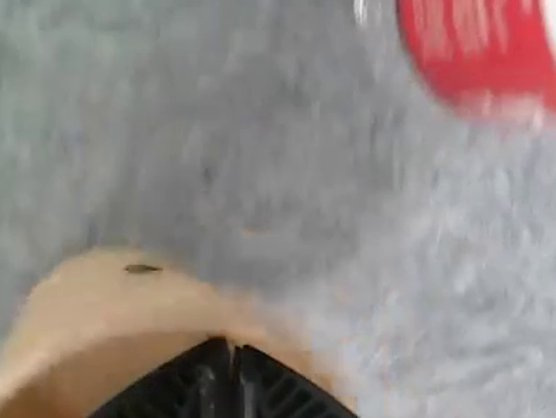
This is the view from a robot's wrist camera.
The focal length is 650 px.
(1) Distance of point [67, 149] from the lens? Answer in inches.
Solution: 6.7 inches
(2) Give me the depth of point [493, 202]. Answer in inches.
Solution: 7.9 inches
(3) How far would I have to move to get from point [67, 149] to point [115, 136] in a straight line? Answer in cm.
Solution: 1.3 centimeters
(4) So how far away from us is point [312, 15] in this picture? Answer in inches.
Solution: 7.0 inches
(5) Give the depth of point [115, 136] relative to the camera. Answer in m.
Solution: 0.172 meters
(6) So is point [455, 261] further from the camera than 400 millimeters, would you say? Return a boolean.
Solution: False
